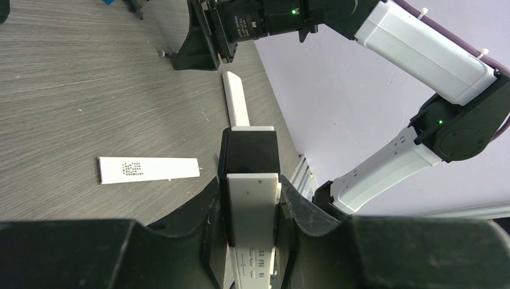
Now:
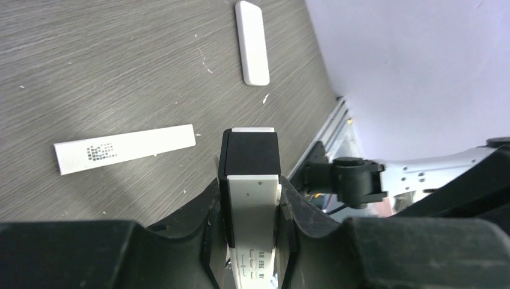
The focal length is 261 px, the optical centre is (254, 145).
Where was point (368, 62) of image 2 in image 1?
[321, 124]
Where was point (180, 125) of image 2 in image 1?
[188, 158]
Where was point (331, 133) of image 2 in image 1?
[299, 183]
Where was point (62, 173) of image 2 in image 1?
[102, 183]
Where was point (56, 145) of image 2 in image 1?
[101, 158]
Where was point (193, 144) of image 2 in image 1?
[198, 175]
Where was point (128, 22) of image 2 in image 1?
[152, 75]
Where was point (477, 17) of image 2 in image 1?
[390, 90]
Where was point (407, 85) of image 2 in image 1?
[353, 140]
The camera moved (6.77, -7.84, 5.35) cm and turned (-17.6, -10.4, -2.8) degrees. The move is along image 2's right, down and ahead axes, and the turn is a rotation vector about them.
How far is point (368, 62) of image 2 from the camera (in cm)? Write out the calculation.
Match in image 1: (321, 124)
Lens distortion: small
With the camera's turn undone = (321, 124) rotated by (17.6, 10.4, 2.8) degrees = (386, 39)
Parallax in y = 39 − 62 = -23 px
Pixels from centre = 39 − 145 = -106 px
Depth = (focal length × move down − pixels from centre × move ahead) ÷ parallax = (261 × (-7.84) − (-106) × 5.35) ÷ (-23) = (-2046.24 − (-567.1)) ÷ (-23) = -1479.14 ÷ (-23) = 64.3 cm
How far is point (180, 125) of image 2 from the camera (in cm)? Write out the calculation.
Match in image 1: (188, 158)
Lens distortion: small
With the camera's turn undone = (188, 158) rotated by (17.6, 10.4, 2.8) degrees = (237, 75)
Parallax in x = 237 − 180 = 57 px
Pixels from centre = 237 − 254 = -17 px
Depth = (focal length × move right − pixels from centre × move ahead) ÷ parallax = (261 × 6.77 − (-17) × 5.35) ÷ 57 = (1766.97 − (-90.95)) ÷ 57 = 1857.92 ÷ 57 = 32.6 cm
